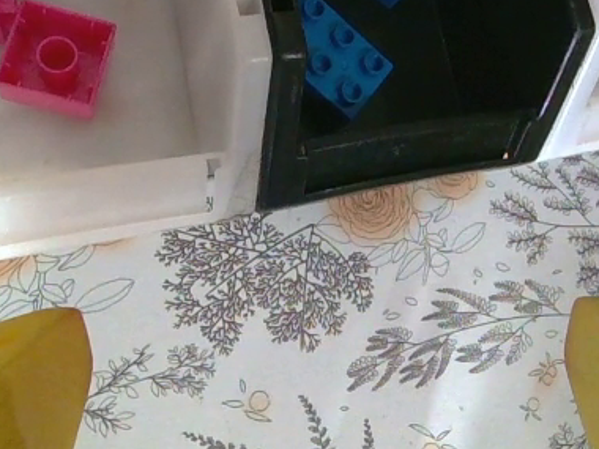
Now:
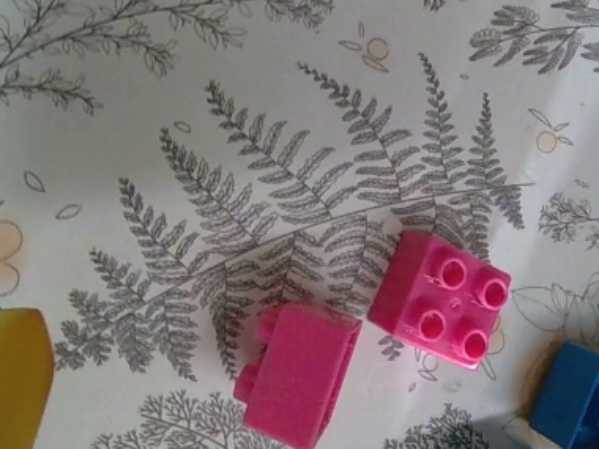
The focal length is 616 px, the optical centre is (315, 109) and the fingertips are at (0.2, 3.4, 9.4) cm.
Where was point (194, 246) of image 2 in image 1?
out of view
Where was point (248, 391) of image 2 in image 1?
out of view
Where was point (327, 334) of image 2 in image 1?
out of view
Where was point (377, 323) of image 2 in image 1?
out of view
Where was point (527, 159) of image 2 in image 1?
out of view
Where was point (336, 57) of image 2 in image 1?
[220, 418]
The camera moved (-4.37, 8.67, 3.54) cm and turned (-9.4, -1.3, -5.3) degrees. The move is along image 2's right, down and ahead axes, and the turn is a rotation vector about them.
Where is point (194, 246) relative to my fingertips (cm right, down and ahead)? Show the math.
Same point in image 1: out of view, so can't triangulate
Estimated depth ≈ 18.0 cm
Right of the camera = (x − centre x) × depth ÷ focal length = (194 − 315) × 18.0 ÷ 616 = -3.5 cm
Down from the camera = (y − centre y) × depth ÷ focal length = (246 − 109) × 18.0 ÷ 616 = 4.0 cm
From the fingertips = (right, down, depth) − fingertips = (-3.5, 4.0, 18.0) − (0.2, 3.4, 9.4) = (-3.7, 0.6, 8.6) cm
Between the fingers? no
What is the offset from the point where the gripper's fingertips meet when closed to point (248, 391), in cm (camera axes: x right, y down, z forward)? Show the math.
Same point in image 1: out of view, so can't triangulate
Estimated depth ≈ 16.1 cm
Right of the camera = (x − centre x) × depth ÷ focal length = (248 − 315) × 16.1 ÷ 616 = -1.8 cm
Down from the camera = (y − centre y) × depth ÷ focal length = (391 − 109) × 16.1 ÷ 616 = 7.4 cm
From the fingertips = (right, down, depth) − fingertips = (-1.8, 7.4, 16.1) − (0.2, 3.4, 9.4) = (-2.0, 4.0, 6.7) cm
Between the fingers? no
